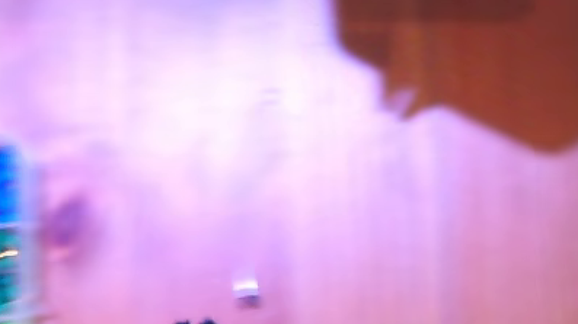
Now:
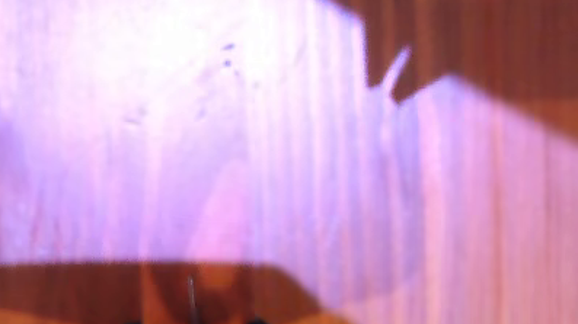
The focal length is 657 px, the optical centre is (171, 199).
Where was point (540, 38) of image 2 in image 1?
[505, 79]
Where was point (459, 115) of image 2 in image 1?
[446, 137]
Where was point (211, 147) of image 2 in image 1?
[263, 162]
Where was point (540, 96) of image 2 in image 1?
[508, 121]
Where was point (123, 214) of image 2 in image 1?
[199, 211]
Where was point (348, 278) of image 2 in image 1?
[367, 257]
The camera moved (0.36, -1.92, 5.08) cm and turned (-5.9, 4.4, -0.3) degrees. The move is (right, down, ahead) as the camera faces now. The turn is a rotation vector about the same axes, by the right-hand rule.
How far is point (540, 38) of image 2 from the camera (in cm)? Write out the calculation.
In image 1: (505, 79)
Lens distortion: small
Corrected for the turn = (505, 79) rotated by (5.9, -4.4, 0.3) degrees = (452, 15)
Parallax in x = 452 - 540 = -88 px
Pixels from centre = 452 - 171 = 281 px
Depth = (focal length * move right - pixels from centre * move ahead) / parallax = (657 * 0.36 - 281 * 5.08) / (-88) = (236.52 - 1427.48) / (-88) = -1190.96 / (-88) = 13.5 cm
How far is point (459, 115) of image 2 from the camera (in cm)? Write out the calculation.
In image 1: (446, 137)
Lens distortion: small
Corrected for the turn = (446, 137) rotated by (5.9, -4.4, 0.3) degrees = (392, 72)
Parallax in x = 392 - 459 = -67 px
Pixels from centre = 392 - 171 = 221 px
Depth = (focal length * move right - pixels from centre * move ahead) / parallax = (657 * 0.36 - 221 * 5.08) / (-67) = (236.52 - 1122.68) / (-67) = -886.16 / (-67) = 13.2 cm
